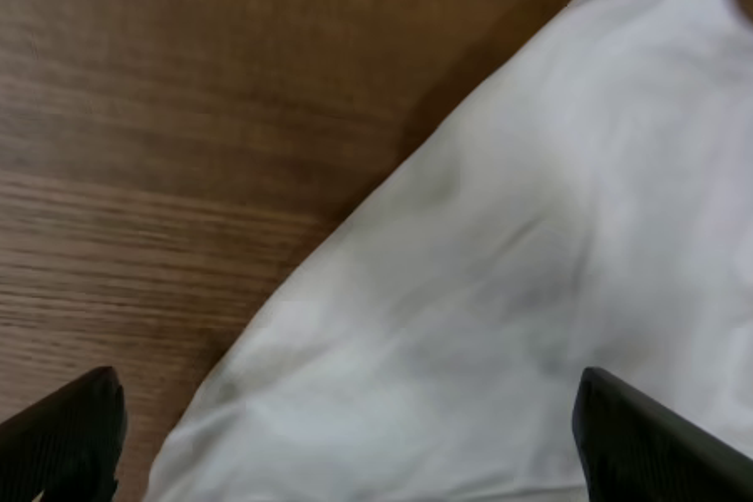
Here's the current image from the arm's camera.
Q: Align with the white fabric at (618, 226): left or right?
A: Right.
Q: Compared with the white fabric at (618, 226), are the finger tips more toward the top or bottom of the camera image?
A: Bottom.
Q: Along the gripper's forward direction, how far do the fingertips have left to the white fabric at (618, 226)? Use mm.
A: 74 millimetres.
